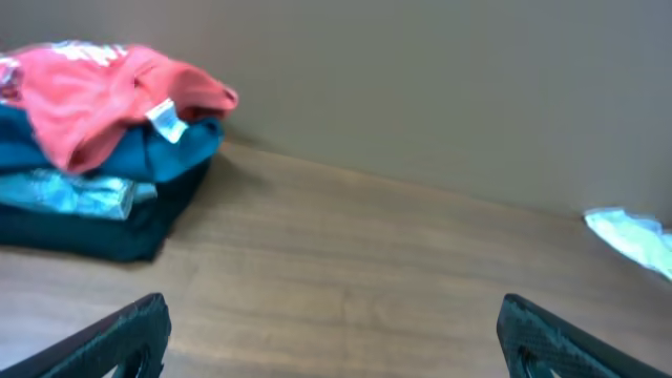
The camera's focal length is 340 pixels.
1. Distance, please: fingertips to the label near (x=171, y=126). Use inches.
About 13.6in straight-line.
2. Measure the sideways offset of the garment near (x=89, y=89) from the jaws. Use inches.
10.2in left to line up with the garment near (x=89, y=89).
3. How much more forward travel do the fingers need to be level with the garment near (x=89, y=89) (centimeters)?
29.2cm forward.
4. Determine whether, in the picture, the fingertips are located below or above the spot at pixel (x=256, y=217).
In the picture, the fingertips are below the spot at pixel (x=256, y=217).
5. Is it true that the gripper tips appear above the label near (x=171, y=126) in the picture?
No.
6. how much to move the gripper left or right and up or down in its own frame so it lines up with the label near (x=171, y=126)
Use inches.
Aligning the claw with the label near (x=171, y=126) in the gripper's frame takes 7.1in left and 1.1in down.
